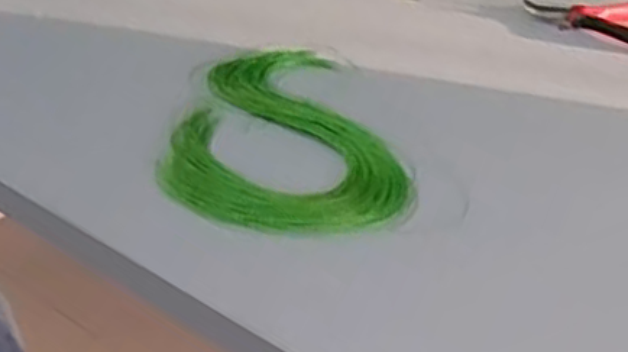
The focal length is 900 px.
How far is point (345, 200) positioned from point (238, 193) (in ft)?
0.183

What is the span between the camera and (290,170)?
495 millimetres

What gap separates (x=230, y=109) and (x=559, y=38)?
26.0cm

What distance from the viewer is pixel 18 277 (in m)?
1.003

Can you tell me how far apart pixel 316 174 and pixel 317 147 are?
2.4 cm

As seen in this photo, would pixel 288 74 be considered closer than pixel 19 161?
Yes

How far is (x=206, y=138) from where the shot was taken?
0.510 metres

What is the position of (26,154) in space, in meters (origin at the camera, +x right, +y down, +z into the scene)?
(-0.335, -0.025, 1.043)

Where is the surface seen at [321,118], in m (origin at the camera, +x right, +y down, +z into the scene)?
(0.005, -0.033, 0.516)

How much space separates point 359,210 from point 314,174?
0.049 m

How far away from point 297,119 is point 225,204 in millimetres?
79

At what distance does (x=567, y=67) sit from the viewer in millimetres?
644

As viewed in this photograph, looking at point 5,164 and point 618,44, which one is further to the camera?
point 5,164

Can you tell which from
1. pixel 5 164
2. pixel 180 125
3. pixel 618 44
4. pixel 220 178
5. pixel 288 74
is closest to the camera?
pixel 220 178

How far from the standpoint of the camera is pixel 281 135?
521 mm

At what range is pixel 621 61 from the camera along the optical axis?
25.04 inches

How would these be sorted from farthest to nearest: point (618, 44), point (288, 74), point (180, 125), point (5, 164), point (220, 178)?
point (5, 164) > point (618, 44) > point (288, 74) > point (180, 125) > point (220, 178)

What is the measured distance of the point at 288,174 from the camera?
0.492 metres

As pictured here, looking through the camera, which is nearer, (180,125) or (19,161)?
(180,125)

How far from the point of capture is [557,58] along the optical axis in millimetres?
645

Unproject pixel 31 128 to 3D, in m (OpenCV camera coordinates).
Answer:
(-0.323, -0.054, 1.020)

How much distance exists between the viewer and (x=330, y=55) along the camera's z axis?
23.78 inches

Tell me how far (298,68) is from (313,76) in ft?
0.036
